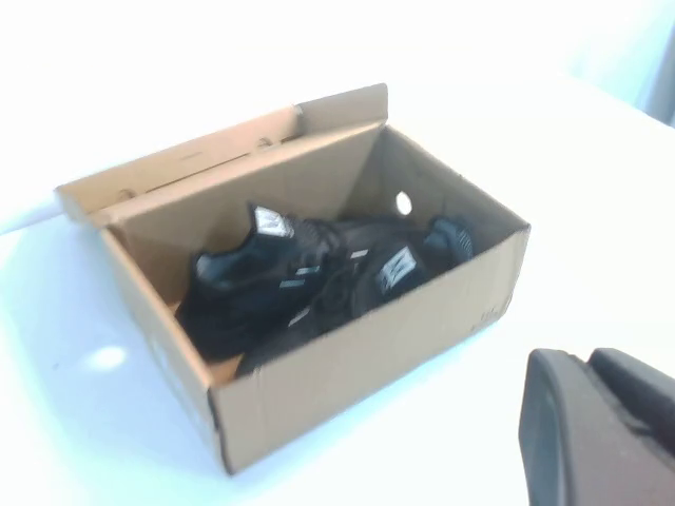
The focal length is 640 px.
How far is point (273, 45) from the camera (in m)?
0.788
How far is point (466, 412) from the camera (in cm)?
56.7
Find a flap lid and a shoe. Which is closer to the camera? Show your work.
Flap lid: pixel (88, 195), depth ≈ 72.0 cm
Shoe: pixel (245, 290), depth ≈ 56.4 cm
Depths: 56.4 < 72.0
Closer to the camera: shoe
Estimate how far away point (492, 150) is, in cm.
85.4
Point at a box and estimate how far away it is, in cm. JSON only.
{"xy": [327, 157], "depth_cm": 64.8}
